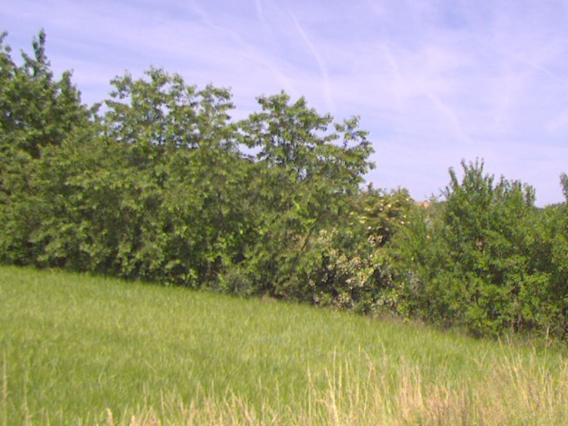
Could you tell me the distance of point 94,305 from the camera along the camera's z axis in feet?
61.6

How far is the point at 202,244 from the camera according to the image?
22.7 meters

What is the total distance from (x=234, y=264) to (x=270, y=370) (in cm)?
1115

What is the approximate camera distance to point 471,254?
20009mm

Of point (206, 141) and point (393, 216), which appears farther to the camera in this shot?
point (393, 216)

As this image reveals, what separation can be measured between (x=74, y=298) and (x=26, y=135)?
40.5 ft

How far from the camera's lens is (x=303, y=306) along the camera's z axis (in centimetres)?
2008

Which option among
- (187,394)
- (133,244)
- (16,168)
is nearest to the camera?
(187,394)

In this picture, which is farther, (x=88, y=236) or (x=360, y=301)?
(x=88, y=236)

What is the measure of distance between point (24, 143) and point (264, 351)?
66.4 feet

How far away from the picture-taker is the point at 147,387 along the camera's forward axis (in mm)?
9971

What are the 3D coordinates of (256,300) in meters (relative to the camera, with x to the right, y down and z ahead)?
(-0.76, 2.34, 21.16)

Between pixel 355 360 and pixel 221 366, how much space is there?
2957mm

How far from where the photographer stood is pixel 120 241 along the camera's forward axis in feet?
78.0

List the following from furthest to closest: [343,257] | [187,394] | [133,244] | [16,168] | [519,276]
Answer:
[16,168] → [133,244] → [343,257] → [519,276] → [187,394]

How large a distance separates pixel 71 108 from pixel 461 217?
17.9m

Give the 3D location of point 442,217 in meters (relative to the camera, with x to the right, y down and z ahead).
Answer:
(4.49, 0.12, 21.43)

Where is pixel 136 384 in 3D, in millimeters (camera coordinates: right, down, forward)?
(-1971, 2214, 10198)

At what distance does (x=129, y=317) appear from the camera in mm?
16902

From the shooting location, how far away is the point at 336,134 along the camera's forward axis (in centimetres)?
2304

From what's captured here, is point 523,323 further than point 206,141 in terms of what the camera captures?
No

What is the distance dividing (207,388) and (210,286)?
1311 centimetres

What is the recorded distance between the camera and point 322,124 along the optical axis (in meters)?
23.7
